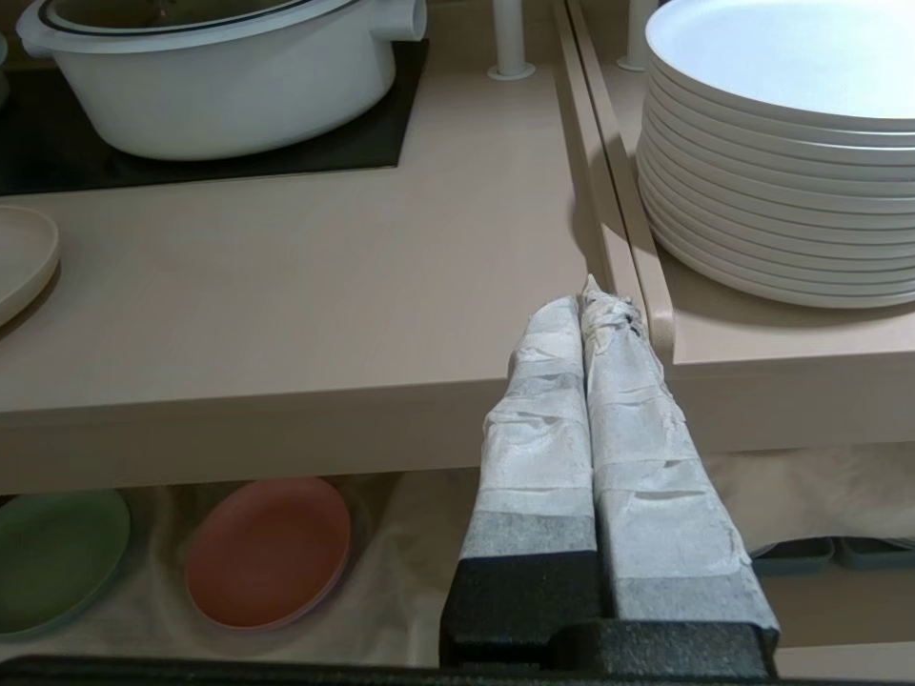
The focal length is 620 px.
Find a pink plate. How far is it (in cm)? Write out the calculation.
Position in the image: (269, 553)
Edge pixels: (190, 553), (348, 553)
Size in the image = 348 − 190 = 158 px
Physical size ≈ 18.8 cm
Depth = focal length × physical size / size in the image = 620 × 18.8 / 158 = 73.8 cm
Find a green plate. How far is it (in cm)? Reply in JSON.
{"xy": [37, 561], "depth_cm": 72.6}
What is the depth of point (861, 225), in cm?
31.8
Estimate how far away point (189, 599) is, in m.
0.68
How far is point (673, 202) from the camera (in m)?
0.38
